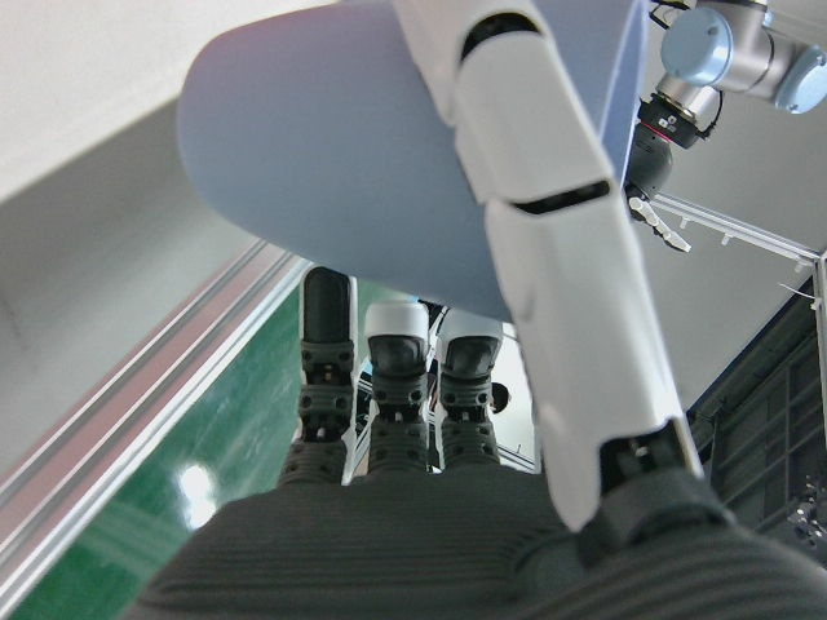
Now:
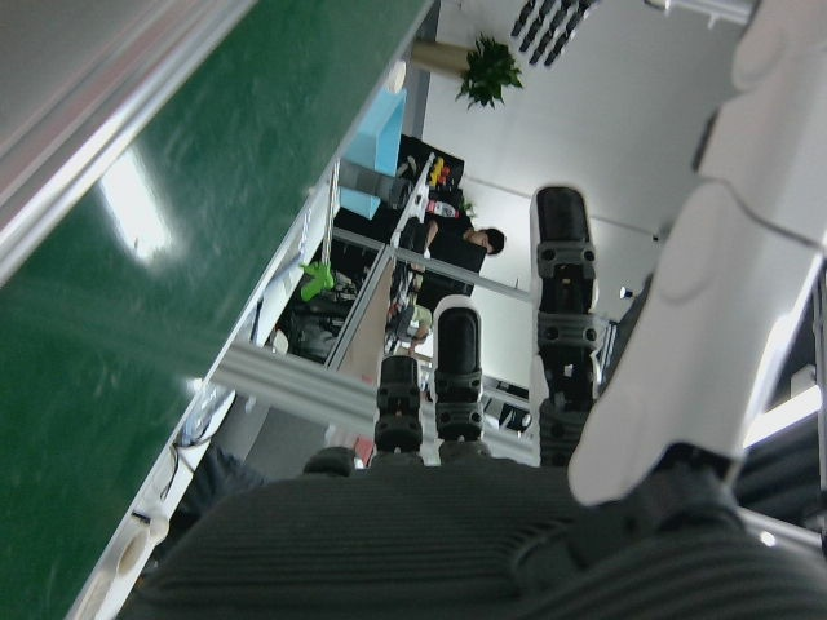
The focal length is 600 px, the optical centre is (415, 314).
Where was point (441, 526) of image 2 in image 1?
on the gripper
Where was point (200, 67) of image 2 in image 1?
[230, 371]
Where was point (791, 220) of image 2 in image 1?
moved
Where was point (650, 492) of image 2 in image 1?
on the gripper
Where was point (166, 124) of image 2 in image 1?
[184, 433]
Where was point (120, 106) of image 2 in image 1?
[139, 434]
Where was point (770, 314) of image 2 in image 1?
moved
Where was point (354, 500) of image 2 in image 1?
on the gripper
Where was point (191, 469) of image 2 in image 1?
out of view
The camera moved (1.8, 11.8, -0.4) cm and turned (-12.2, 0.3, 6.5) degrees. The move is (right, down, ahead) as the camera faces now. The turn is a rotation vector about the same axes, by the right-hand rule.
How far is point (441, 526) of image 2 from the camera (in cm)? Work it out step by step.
Match in image 1: it moves with the camera, so can't triangulate
Estimated depth ≈ 9.3 cm
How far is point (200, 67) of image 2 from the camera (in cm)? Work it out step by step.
Match in image 1: (230, 371)
Lens distortion: small
Corrected for the turn = (230, 371) rotated by (12.2, -0.3, -6.5) degrees = (227, 264)
Disparity in y = 264 - 67 = 197 px
Pixels from centre = 264 - 314 = -50 px
Depth = (focal length · move down - pixels from centre · move ahead) / disparity = (600 · 11.8 - (-50) · (-0.4)) / 197 = (7080 - 20) / 197 = 7060 / 197 = 35.8 cm
